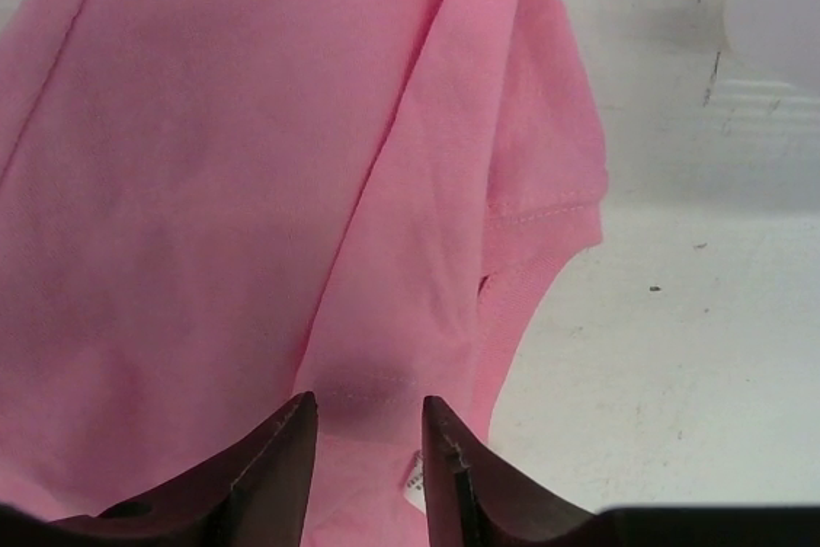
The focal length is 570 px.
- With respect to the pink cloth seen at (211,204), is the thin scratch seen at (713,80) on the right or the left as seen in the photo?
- right
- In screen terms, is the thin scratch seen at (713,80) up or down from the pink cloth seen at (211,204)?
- up
